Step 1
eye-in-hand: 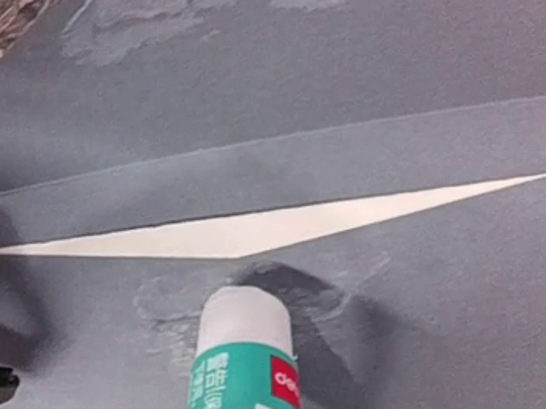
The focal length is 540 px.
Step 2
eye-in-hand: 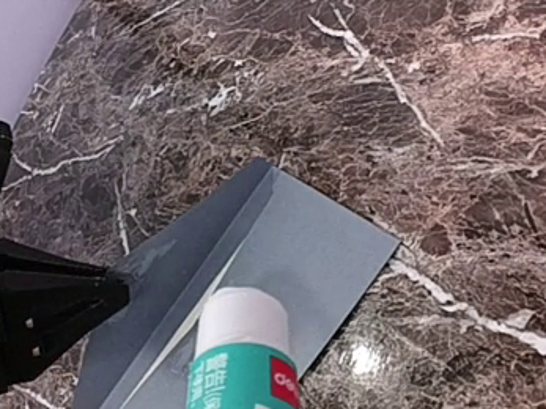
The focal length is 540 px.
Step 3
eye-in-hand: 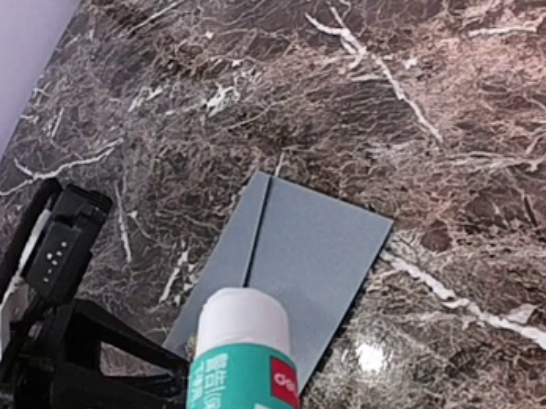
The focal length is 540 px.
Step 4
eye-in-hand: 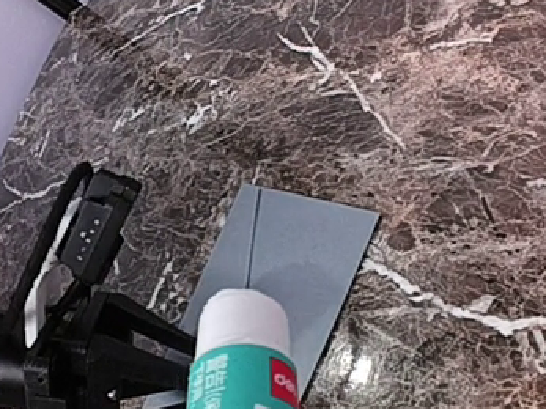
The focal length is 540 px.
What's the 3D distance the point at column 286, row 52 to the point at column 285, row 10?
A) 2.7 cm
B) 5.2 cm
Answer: B
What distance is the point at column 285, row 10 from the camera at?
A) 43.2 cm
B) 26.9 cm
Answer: A
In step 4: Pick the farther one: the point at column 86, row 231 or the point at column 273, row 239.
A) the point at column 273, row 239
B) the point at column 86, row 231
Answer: A
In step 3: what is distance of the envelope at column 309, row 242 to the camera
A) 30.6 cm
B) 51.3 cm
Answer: A
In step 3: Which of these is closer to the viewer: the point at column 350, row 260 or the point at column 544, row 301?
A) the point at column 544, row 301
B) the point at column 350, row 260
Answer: A
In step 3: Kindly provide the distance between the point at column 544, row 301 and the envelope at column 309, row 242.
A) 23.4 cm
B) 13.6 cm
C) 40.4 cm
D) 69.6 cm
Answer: B
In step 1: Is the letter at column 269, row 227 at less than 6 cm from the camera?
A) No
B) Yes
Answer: A
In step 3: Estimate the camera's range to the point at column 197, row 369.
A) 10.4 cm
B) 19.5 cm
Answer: A
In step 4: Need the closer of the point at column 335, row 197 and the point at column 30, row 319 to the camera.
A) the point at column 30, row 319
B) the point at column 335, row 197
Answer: A
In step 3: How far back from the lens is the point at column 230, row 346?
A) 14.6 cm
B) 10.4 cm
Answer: B
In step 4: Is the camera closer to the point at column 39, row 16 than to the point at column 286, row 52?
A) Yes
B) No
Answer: B
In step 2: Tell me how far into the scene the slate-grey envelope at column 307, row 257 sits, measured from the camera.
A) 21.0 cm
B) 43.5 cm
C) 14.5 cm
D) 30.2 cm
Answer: D
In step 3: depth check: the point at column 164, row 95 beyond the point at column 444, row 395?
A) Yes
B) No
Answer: A
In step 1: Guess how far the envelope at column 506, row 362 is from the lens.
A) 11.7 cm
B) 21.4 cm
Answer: A
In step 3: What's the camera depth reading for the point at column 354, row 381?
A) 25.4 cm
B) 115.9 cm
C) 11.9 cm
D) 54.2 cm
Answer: A
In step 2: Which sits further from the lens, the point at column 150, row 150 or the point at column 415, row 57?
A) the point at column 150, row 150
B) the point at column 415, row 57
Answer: A
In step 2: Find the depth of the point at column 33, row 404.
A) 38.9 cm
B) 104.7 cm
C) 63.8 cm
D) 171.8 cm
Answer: A
